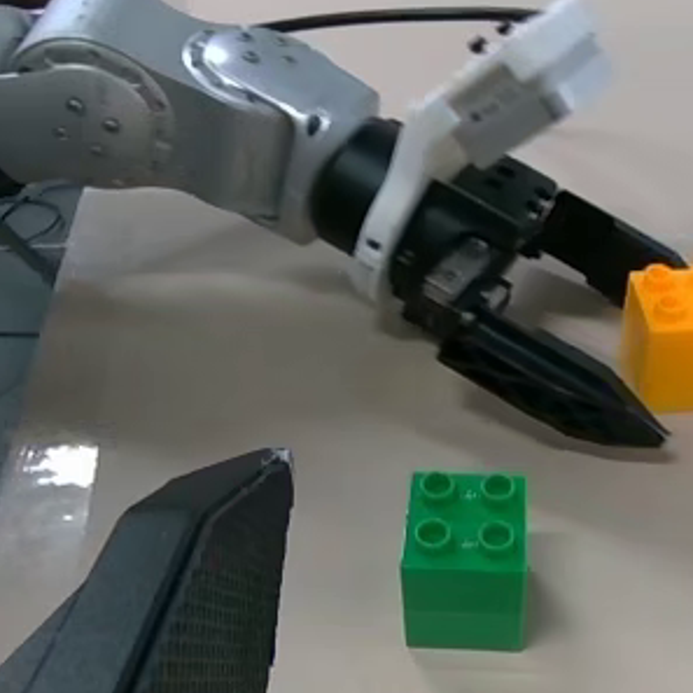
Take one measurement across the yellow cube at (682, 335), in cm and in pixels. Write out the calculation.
True size ≈ 4.4 cm
Edge pixels: (682, 271), (682, 409)
Size in the image = 409 − 271 = 138 px
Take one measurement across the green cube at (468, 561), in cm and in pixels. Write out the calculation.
True size ≈ 2.8 cm
Edge pixels: (402, 561), (526, 561)
Size in the image = 526 − 402 = 124 px
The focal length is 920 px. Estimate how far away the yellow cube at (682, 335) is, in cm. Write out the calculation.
Distance from the camera = focal length × true size ÷ size in the image = 920 × 4.4 ÷ 138 = 29.3 cm
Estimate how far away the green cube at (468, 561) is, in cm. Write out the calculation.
Distance from the camera = focal length × true size ÷ size in the image = 920 × 2.8 ÷ 124 = 20.8 cm
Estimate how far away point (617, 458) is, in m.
0.275
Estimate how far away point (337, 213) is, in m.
0.285
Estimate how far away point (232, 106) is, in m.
0.273
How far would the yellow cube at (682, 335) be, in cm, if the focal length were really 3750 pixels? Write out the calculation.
Distance from the camera = focal length × true size ÷ size in the image = 3750 × 4.4 ÷ 138 = 119.6 cm
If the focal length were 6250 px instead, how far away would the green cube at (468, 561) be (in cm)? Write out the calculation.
Distance from the camera = focal length × true size ÷ size in the image = 6250 × 2.8 ÷ 124 = 141.1 cm
